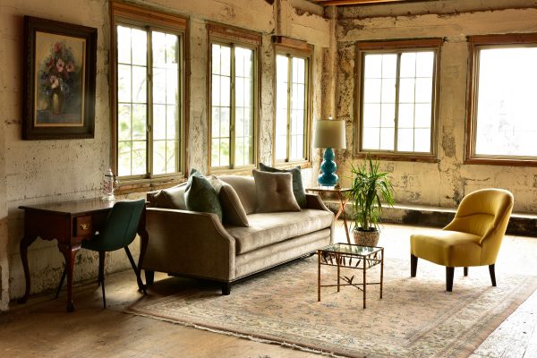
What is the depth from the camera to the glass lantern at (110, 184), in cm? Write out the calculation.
Edge pixels: (110, 167), (106, 200)
Real size across the view ≈ 30.8 cm
Size in the image = √((110 − 106)² + (200 − 167)²) = 33 px
Focal length ≈ 680 px
Distance = focal length × real size ÷ size in the image = 680 × 30.8 ÷ 33 = 634.7 cm
